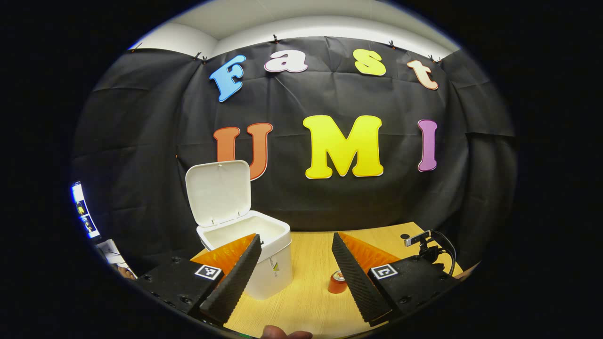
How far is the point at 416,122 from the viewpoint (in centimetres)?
53.8

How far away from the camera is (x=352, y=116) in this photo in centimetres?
60.0

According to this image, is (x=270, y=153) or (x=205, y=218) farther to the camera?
(x=270, y=153)

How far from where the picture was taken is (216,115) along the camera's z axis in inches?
25.72

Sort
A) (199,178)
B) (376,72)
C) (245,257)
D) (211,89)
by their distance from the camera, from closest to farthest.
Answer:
(245,257)
(199,178)
(376,72)
(211,89)

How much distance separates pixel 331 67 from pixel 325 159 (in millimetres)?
535

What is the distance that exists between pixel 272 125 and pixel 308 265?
69.4 centimetres

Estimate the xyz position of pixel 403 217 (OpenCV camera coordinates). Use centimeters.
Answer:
(56.2, 26.9, 66.1)

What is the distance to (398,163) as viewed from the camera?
584 millimetres

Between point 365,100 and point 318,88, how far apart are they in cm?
23.0

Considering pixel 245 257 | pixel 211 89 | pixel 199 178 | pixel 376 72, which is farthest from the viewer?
pixel 211 89

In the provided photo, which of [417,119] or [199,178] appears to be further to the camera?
[417,119]

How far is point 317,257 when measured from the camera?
0.545 m

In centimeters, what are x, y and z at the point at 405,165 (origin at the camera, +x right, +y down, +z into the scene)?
(48.7, -5.1, 58.1)

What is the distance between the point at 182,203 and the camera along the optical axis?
0.652 metres

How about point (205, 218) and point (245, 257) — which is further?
point (205, 218)

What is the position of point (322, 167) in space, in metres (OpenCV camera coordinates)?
(0.095, -0.036, 0.640)

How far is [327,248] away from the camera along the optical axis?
1.968 ft

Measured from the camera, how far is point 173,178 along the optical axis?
614 mm

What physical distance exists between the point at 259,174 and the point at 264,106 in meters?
0.366

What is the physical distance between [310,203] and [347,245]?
572mm

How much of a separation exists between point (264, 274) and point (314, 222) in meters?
0.459

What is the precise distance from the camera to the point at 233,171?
38.2 centimetres
